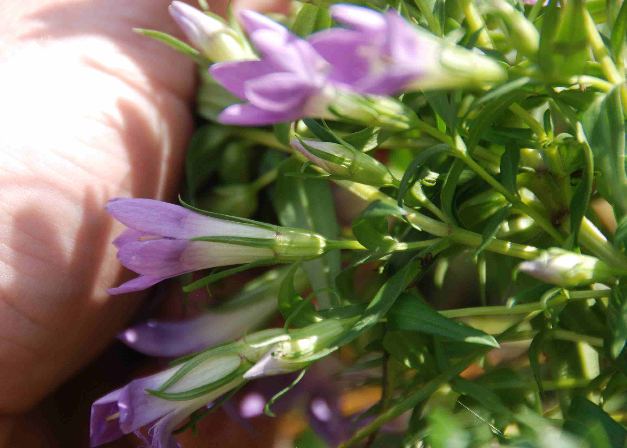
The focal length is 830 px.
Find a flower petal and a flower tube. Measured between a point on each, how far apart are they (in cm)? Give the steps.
Flower petal: at (176, 220), depth ≈ 11.4 cm
Flower tube: at (193, 243), depth ≈ 11.4 cm
Gap in the image plane ≈ 0.4 cm
Depth gap = 11.4 - 11.4 = 0.0 cm
Straight-line distance = √(gap in the image plane² + depth gap²) = √(0.4² + 0.0²) = 0.4 cm
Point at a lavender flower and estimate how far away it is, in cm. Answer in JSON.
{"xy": [296, 84], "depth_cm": 8.9}
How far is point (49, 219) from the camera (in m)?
0.149
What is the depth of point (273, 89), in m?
0.089
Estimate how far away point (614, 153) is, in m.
0.101
